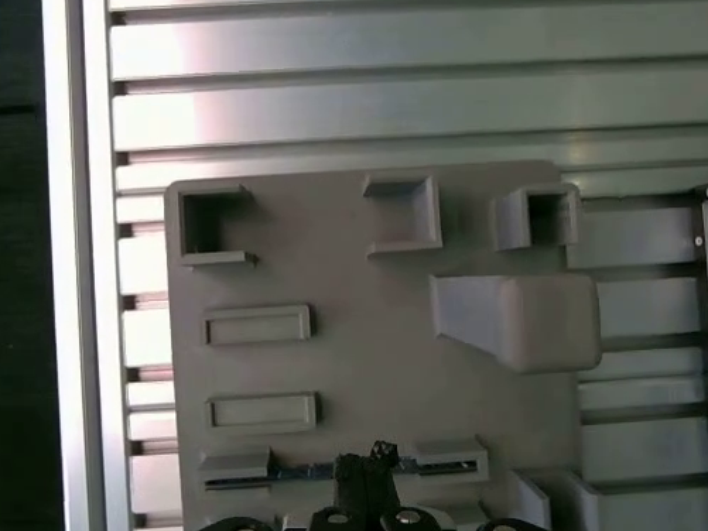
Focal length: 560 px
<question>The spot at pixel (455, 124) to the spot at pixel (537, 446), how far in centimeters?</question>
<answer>~18 cm</answer>
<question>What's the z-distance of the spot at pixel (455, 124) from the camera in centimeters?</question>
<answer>~32 cm</answer>
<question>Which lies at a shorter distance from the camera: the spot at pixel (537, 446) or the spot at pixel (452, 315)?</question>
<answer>the spot at pixel (452, 315)</answer>
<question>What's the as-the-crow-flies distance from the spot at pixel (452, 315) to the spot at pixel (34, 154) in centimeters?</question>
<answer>~113 cm</answer>
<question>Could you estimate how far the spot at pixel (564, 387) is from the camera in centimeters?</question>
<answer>~31 cm</answer>
